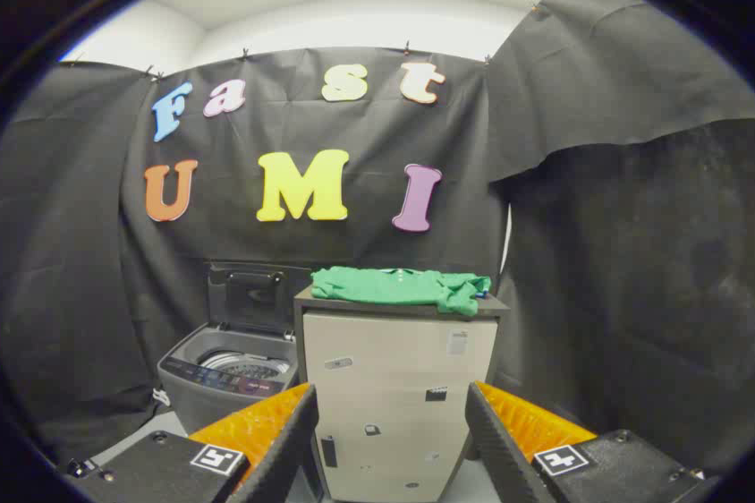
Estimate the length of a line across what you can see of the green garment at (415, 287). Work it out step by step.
Real size ≈ 32.8 cm
Edge pixels: (311, 275), (474, 295)
Apparent size = √((474 - 311)² + (295 - 275)²) = 164 px
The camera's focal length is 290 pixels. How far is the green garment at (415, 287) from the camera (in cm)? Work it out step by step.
Depth = focal length × real size / apparent size = 290 × 32.8 / 164 = 58.0 cm
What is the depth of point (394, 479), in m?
0.596
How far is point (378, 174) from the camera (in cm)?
105.4
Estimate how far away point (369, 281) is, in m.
0.589
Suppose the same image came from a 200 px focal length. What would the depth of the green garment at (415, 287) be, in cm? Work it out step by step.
Depth = focal length × real size / apparent size = 200 × 32.8 / 164 = 40.0 cm
